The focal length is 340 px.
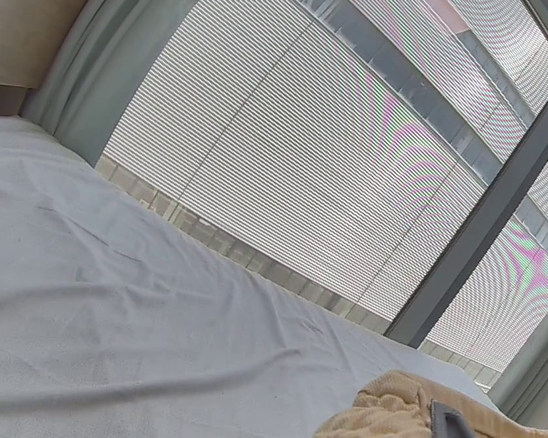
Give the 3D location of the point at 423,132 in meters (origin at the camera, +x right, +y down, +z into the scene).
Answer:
(0.570, -0.353, 1.237)

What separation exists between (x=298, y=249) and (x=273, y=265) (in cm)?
10.9

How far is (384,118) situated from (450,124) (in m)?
0.303

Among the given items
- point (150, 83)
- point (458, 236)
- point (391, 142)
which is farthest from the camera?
point (458, 236)

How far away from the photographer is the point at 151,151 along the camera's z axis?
1130 mm

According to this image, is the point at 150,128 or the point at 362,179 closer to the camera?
the point at 150,128

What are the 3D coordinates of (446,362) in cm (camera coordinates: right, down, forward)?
(74.5, 67.5, 134.3)

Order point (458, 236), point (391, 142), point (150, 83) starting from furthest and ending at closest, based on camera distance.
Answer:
point (458, 236), point (391, 142), point (150, 83)

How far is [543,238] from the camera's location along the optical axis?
4.426 ft

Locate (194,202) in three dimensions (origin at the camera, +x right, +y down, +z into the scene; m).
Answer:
(-0.266, -0.055, 1.197)

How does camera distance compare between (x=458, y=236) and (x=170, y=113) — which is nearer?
(x=170, y=113)

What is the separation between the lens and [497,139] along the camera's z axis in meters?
1.283

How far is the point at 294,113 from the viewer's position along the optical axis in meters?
1.167

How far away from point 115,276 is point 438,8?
137.5cm

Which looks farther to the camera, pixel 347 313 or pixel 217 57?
pixel 347 313

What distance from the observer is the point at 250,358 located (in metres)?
0.658

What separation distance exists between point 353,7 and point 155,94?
721 millimetres

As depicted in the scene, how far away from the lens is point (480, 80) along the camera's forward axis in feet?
3.940

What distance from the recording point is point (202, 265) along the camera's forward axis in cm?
93.4

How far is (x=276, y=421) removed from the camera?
522 mm

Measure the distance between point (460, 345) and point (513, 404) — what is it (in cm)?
56.2

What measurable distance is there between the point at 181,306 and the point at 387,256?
0.924m

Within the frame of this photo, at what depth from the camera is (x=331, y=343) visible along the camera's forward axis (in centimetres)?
93.8
